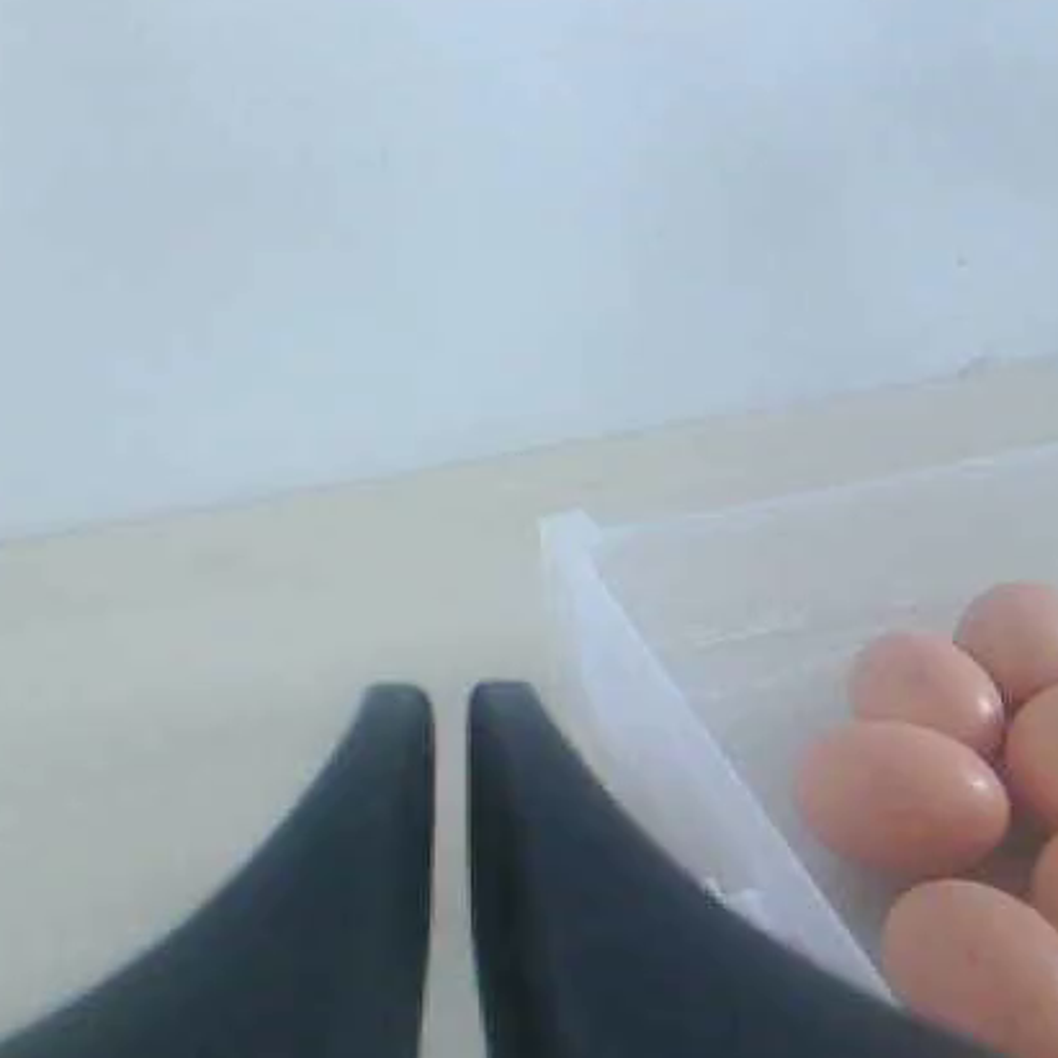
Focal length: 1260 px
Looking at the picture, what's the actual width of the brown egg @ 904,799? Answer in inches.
Around 2.2 inches across.
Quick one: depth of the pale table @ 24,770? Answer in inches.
Its depth is about 17.7 inches.
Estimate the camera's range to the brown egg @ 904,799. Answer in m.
Depth: 0.334 metres.
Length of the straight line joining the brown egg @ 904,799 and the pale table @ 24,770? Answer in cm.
It's about 29.4 centimetres.
